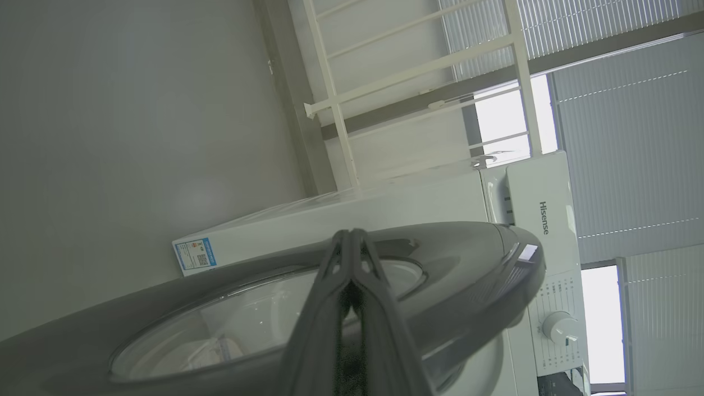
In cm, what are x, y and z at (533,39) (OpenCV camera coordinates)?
(82.3, -72.0, 124.6)

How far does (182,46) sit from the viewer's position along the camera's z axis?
874 mm

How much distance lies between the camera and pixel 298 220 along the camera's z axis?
0.498m

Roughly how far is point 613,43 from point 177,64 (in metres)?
1.730

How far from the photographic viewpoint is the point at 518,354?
48.1cm

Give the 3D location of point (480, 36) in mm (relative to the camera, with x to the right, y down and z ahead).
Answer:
(609, -759, 1307)

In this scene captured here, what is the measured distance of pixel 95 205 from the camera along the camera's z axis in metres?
0.542

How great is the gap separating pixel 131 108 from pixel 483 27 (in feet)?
4.732

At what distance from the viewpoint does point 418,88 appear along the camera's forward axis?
55.33 inches

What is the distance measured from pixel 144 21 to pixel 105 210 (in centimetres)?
55.0

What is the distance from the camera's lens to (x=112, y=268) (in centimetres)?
53.9

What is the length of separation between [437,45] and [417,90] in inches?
9.04

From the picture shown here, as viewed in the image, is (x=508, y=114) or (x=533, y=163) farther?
(x=508, y=114)

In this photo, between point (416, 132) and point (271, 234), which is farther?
point (416, 132)

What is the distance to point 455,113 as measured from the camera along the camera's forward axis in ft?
4.493

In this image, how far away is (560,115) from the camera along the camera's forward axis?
1.273m

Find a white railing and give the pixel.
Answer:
(416,69)

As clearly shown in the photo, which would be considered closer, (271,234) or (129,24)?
(271,234)
